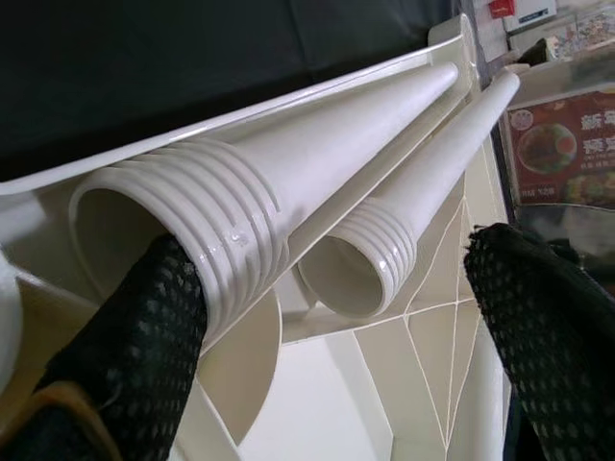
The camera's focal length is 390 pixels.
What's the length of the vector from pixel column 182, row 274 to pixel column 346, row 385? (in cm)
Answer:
18.2 centimeters
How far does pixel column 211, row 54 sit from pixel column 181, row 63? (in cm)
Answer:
1.9 centimeters
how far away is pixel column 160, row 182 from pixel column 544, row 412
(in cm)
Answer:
8.3 centimeters
